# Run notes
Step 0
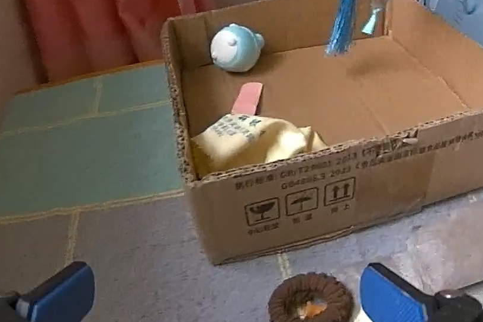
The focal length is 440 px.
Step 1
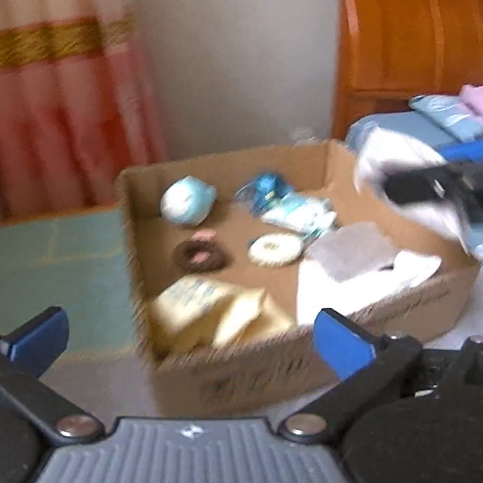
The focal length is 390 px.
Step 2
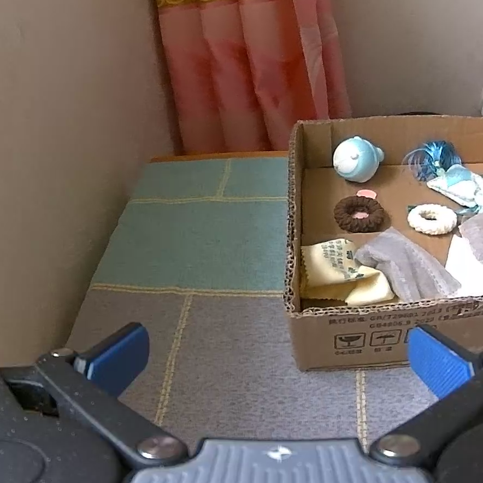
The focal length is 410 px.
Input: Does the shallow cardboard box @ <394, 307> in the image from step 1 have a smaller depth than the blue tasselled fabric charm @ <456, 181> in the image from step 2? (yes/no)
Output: yes
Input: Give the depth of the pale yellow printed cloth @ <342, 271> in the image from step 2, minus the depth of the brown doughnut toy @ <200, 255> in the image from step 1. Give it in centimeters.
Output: -5.4
